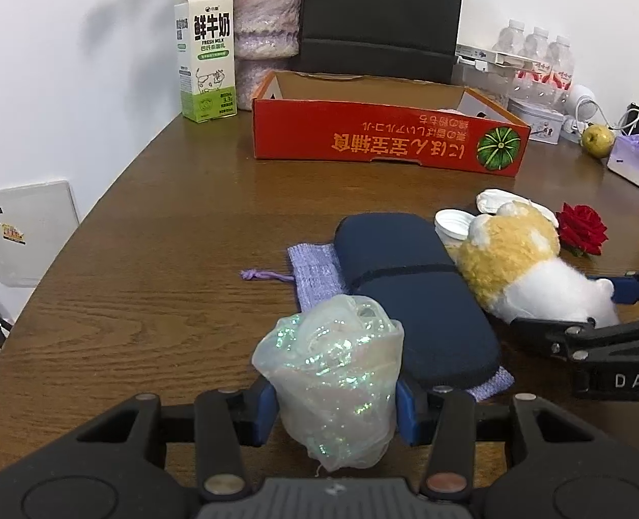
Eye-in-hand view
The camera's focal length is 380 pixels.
Question: What's the camera's distance to the spot at (620, 317)?
Answer: It's roughly 22 centimeters from the lens.

Question: in the picture how much farther away the spot at (109, 151) is than the spot at (52, 328)
Answer: About 51 centimeters further away.

Question: What depth does the camera see the spot at (321, 216) at?
Answer: It's roughly 31 centimeters from the lens.

Question: Range to the spot at (357, 211)?
Answer: Depth: 32 centimeters.

